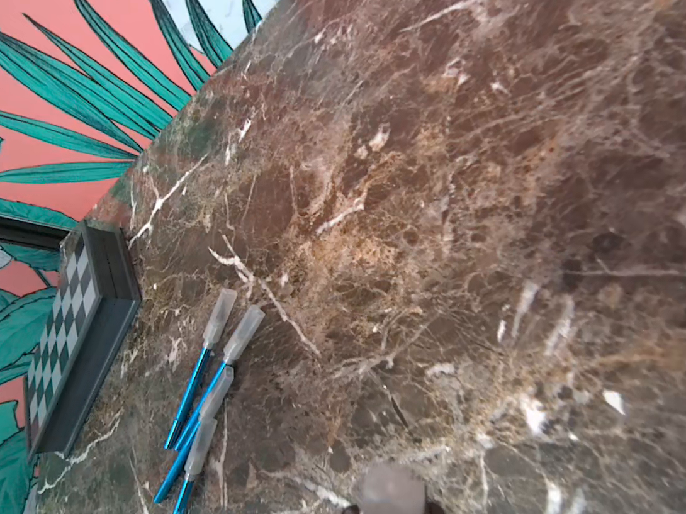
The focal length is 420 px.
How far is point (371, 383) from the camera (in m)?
0.23
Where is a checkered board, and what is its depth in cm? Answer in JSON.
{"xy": [70, 345], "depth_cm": 45.7}
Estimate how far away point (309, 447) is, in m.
0.25
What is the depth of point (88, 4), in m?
0.37
